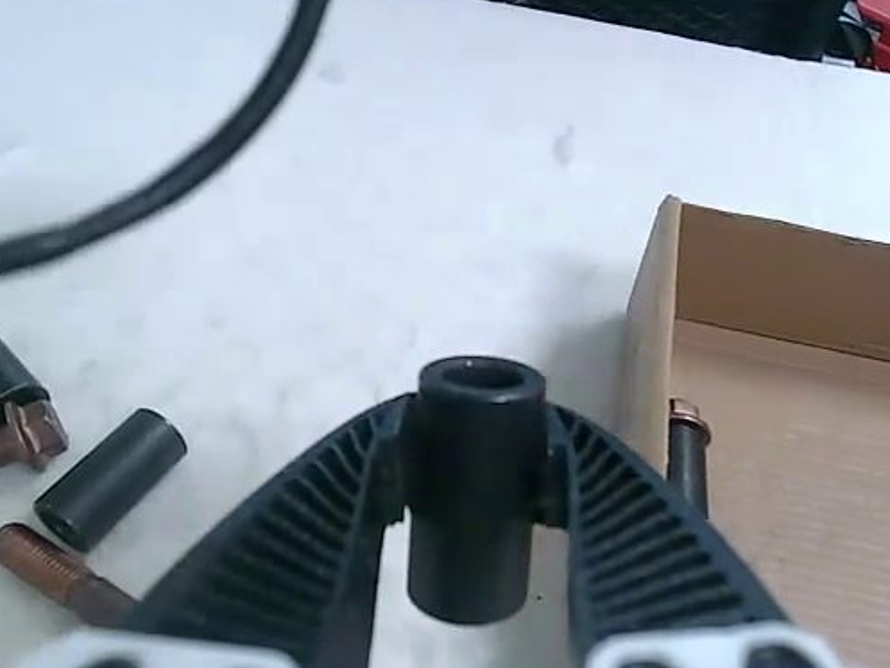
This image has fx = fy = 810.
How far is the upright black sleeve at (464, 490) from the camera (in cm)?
12.5
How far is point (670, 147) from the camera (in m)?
0.34
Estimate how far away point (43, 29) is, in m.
0.34
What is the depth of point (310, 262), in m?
0.27
